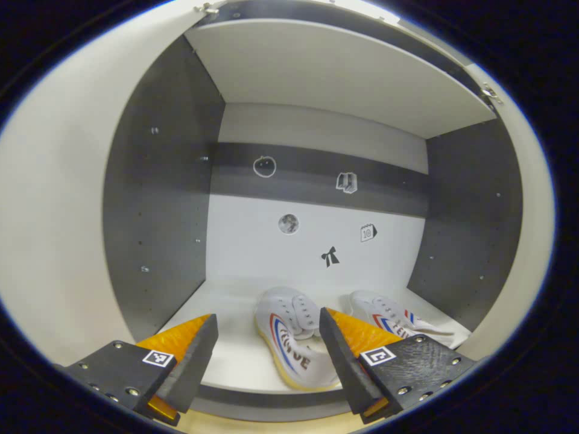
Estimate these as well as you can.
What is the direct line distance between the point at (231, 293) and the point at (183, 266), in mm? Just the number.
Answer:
126
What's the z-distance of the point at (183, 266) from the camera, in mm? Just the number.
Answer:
274
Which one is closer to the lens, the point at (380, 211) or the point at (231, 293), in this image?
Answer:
point at (231, 293)
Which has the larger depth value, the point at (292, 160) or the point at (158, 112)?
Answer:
point at (292, 160)
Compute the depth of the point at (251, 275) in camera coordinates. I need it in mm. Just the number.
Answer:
400
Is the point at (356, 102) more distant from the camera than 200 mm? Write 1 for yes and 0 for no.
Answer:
1
